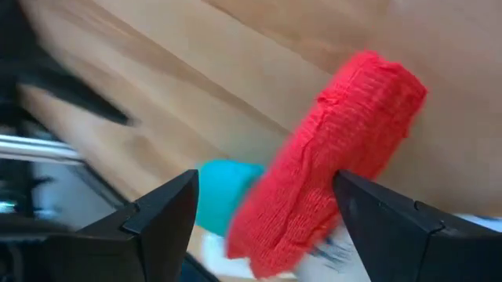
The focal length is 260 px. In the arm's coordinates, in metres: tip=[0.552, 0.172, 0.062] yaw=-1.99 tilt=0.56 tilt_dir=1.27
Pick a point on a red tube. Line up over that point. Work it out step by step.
Red tube: at (337, 157)
Where the gripper would land: (286, 172)
Offset right in the picture ≈ 0.019 m
Offset up in the picture ≈ 0.009 m
Picture right, in the arm's axes = (cos(yaw), sin(yaw)) = (cos(-1.99), sin(-1.99)) = (-0.407, -0.913)
Picture up, in the arm's axes = (-sin(yaw), cos(yaw)) = (0.913, -0.407)
Move = offset right × picture right + offset up × picture up = 0.019 × (-0.407, -0.913) + 0.009 × (0.913, -0.407) = (0.000, -0.021) m
Target = tip + move = (0.552, 0.172) + (0.000, -0.021) = (0.552, 0.151) m
Length of the move = √(0.000² + (-0.021)²) = 0.021 m
Lined up already (within 0.02 m)? 0.021 ≥ 0.02, so no
